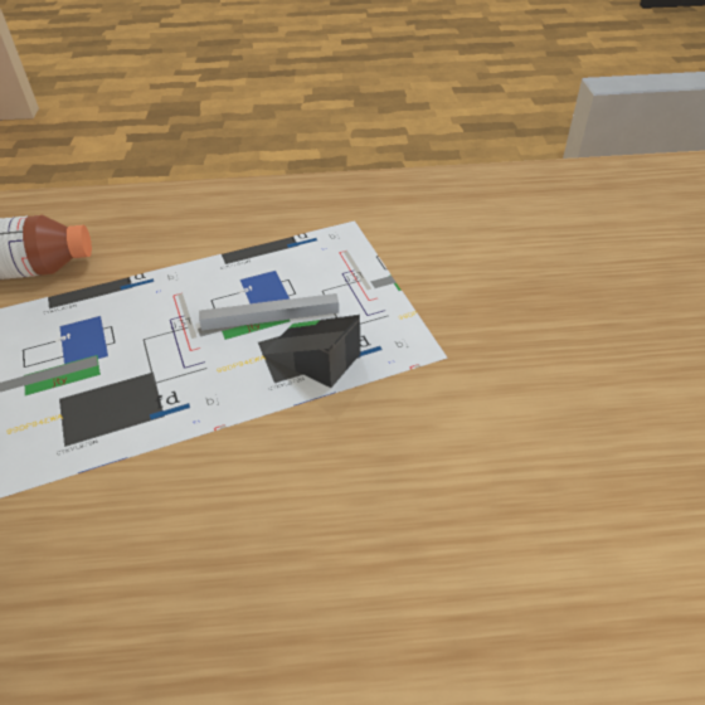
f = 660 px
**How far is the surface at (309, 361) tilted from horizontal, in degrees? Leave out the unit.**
90

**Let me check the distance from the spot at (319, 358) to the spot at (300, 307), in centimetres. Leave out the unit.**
8.2

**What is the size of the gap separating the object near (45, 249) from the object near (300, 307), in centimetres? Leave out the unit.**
13.5

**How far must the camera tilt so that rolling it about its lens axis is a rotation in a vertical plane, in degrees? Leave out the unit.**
47

